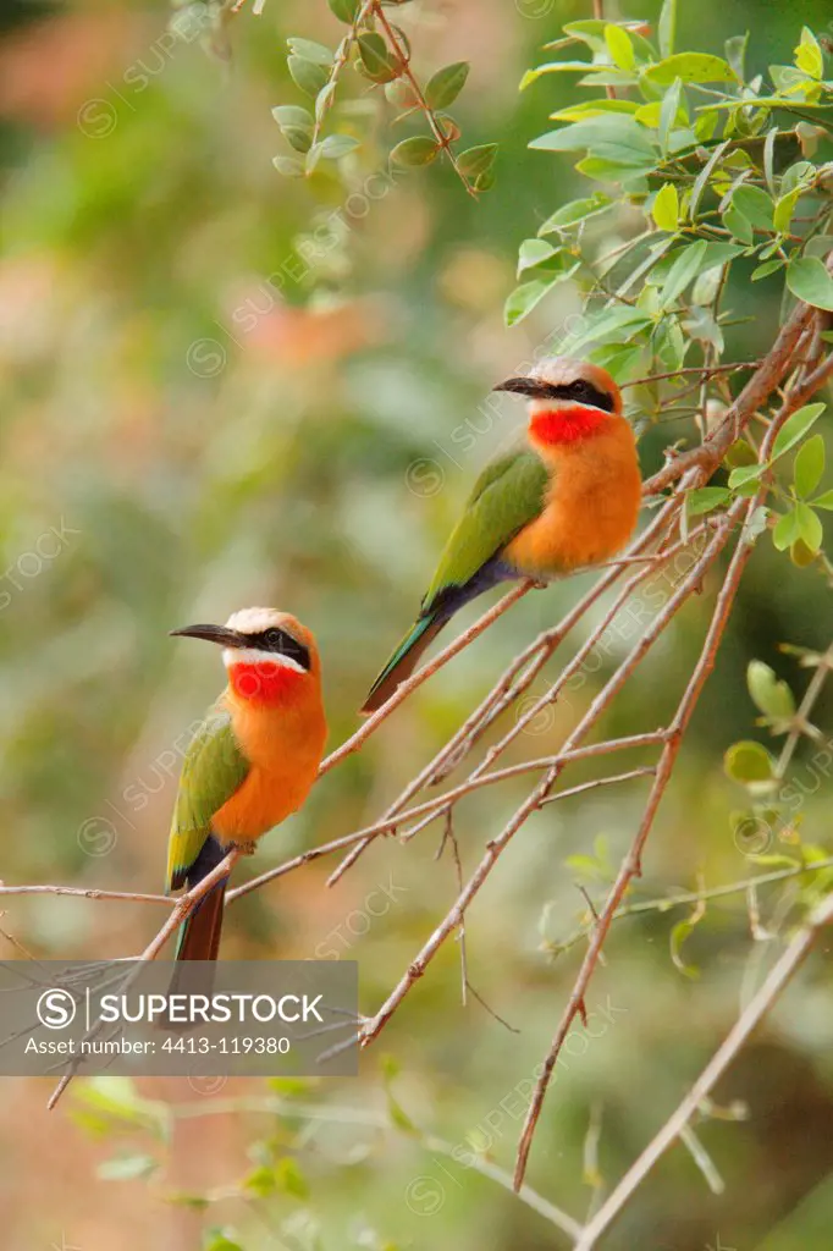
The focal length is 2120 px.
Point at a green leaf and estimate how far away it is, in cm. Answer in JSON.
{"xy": [603, 139], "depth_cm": 97.2}
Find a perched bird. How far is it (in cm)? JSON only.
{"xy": [534, 502], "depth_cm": 99.4}
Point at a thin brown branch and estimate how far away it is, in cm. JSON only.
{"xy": [660, 780], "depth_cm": 99.8}
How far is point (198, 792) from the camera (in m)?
0.981
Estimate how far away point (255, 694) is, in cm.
96.7
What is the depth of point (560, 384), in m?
0.982
